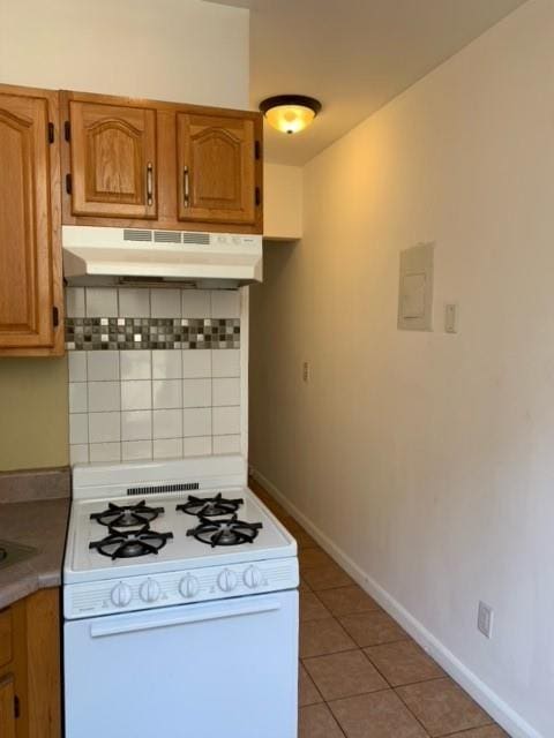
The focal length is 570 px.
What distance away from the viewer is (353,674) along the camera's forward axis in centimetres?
249

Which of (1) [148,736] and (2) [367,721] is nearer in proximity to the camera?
(1) [148,736]

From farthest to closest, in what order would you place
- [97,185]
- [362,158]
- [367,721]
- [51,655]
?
[362,158], [367,721], [97,185], [51,655]

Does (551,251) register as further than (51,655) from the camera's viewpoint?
Yes

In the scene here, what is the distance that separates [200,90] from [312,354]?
7.27 feet

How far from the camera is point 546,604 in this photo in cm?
193

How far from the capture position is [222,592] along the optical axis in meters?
1.58

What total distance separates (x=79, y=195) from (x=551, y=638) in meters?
2.11

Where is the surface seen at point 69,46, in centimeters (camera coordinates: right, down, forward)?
(-71, -111, 195)

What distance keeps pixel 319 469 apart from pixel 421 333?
1614 mm

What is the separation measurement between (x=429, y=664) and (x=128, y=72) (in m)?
2.72

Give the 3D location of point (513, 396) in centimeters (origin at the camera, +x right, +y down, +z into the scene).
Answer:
(86, 10, 207)

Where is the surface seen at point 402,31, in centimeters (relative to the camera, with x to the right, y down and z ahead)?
(49, -132, 222)

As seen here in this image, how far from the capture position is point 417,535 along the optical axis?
2.71 meters

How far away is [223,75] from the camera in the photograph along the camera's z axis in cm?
212

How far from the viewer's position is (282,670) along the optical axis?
5.42 feet

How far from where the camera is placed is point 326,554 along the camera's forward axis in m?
3.75

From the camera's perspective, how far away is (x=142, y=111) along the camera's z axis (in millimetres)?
1826

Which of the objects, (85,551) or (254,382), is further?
(254,382)

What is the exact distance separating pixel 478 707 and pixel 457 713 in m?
0.09

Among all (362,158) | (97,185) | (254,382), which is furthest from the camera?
(254,382)

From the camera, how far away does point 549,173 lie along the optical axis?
6.23 feet

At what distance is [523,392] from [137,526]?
140 cm
